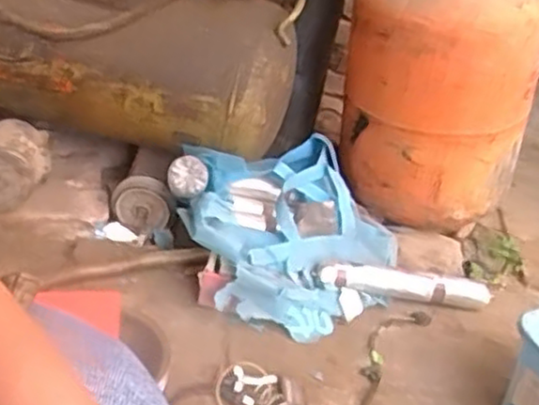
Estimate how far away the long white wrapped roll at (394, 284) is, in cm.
106.3
